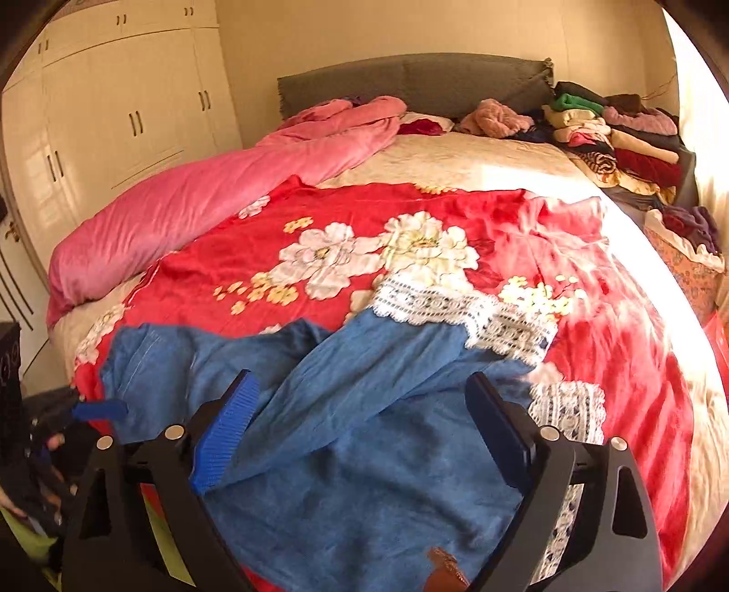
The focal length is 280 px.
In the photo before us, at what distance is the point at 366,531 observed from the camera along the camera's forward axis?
0.136 meters

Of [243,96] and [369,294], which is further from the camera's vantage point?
[243,96]

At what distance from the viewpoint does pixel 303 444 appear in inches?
7.10

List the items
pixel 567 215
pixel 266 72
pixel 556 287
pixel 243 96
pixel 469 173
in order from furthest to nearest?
pixel 243 96 → pixel 266 72 → pixel 469 173 → pixel 567 215 → pixel 556 287

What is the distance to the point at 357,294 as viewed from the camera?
0.321 m

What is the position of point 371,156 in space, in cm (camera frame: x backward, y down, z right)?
(-99.7, -56.1, 3.8)

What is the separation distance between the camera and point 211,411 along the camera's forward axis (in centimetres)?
8.0

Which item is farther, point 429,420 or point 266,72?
point 266,72

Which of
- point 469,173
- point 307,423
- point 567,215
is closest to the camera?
point 307,423

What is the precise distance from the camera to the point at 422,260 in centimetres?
36.1

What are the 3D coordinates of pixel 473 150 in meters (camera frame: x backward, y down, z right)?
(-0.977, -0.618, 0.464)

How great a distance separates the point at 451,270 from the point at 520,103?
1.833 m

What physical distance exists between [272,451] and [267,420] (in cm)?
2.6

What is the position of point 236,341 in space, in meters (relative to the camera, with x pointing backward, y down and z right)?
(-0.270, 0.044, -0.131)

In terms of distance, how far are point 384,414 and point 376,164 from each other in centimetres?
88.6

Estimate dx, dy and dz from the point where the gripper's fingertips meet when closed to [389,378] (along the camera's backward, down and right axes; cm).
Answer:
(-7.6, 2.4, 2.0)

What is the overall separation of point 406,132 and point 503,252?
1.425 meters

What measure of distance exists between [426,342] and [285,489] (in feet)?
0.535

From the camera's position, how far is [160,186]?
0.503 m

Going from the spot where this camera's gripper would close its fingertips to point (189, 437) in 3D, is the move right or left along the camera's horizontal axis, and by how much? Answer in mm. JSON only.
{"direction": "left", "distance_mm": 54}

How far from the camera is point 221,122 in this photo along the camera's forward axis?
2164mm

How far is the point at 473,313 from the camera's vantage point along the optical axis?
0.842ft

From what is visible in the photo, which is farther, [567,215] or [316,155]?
[316,155]

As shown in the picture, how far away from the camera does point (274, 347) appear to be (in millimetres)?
260

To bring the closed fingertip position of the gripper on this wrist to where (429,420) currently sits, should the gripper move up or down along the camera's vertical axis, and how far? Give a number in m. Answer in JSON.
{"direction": "down", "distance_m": 0.053}

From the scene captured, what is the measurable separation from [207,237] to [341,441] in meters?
0.488

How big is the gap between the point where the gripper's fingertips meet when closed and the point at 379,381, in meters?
0.080
